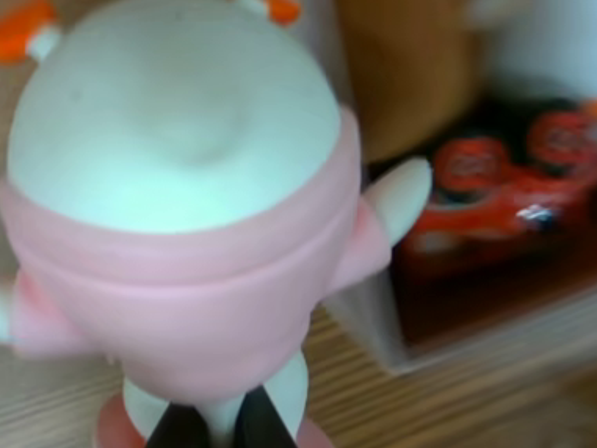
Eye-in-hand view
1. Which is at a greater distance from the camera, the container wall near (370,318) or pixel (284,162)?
The more distant is the container wall near (370,318).
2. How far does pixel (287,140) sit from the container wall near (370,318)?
~15.0 cm
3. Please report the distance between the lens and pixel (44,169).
It's roughly 7.3 cm from the lens.
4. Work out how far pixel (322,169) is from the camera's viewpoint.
The depth is 8.0 cm.
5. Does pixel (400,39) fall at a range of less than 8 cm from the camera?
No.
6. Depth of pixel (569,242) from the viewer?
Close to 25.6 cm.
